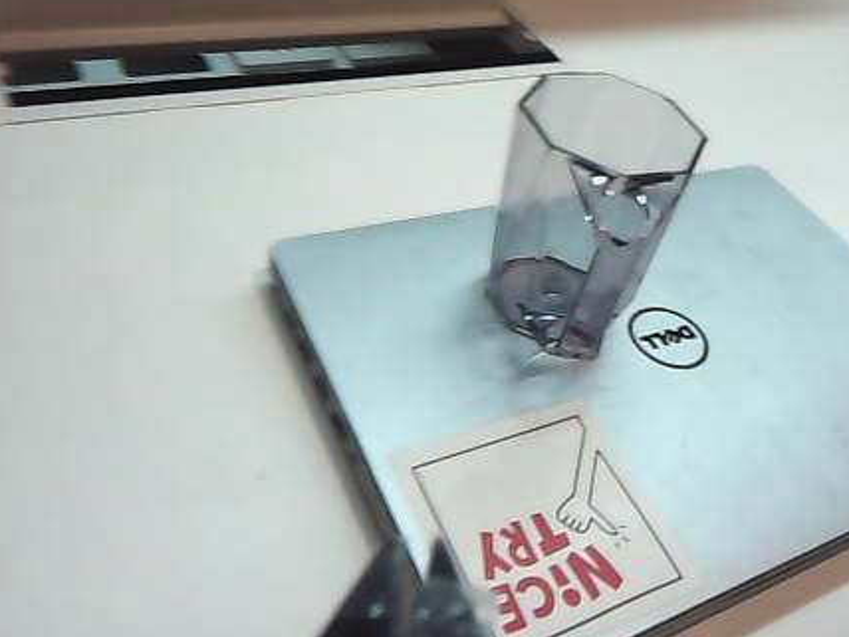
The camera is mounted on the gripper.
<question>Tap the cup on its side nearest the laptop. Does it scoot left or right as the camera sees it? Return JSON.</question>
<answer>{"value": "left"}</answer>
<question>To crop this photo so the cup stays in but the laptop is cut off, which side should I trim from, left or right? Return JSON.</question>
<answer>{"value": "right"}</answer>
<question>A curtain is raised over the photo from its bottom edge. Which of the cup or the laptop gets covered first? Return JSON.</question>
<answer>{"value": "the laptop"}</answer>
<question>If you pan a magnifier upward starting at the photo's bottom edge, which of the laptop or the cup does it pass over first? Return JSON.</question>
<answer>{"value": "the laptop"}</answer>
